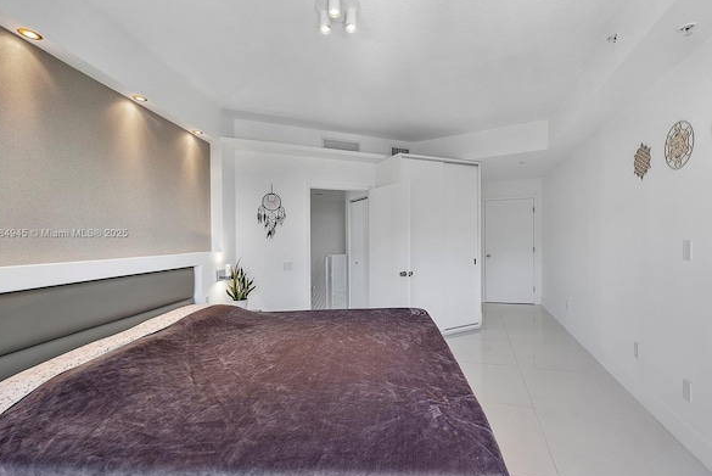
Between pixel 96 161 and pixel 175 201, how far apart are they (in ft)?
2.29

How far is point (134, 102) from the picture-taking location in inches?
78.7

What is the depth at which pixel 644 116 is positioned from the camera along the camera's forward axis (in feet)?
6.76

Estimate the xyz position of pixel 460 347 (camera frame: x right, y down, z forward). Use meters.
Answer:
(1.16, 1.21, 3.20)

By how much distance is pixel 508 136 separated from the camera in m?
3.47

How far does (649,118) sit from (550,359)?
86.8 inches

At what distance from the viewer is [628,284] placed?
2264 millimetres

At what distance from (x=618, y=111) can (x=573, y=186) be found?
117 centimetres

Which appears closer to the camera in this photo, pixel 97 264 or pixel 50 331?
pixel 50 331

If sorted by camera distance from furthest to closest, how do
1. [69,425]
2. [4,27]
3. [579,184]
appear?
[579,184] → [4,27] → [69,425]

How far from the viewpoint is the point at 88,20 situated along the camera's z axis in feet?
5.16

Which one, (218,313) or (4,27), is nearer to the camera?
(4,27)

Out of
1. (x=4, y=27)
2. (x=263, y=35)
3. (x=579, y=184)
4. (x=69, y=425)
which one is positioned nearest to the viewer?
(x=69, y=425)

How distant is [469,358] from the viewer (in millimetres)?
2915

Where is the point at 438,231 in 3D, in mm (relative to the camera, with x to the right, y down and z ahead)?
(1014, -77, 3522)

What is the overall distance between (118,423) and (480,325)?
3712mm

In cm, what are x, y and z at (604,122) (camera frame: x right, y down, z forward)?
(227, -106, 259)

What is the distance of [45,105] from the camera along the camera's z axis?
1.43 m

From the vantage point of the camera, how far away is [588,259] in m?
2.99

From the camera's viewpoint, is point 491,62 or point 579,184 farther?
point 579,184

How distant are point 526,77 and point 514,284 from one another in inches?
143

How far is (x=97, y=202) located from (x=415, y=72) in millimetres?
2348

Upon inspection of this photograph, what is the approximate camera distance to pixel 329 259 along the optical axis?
4.72 metres
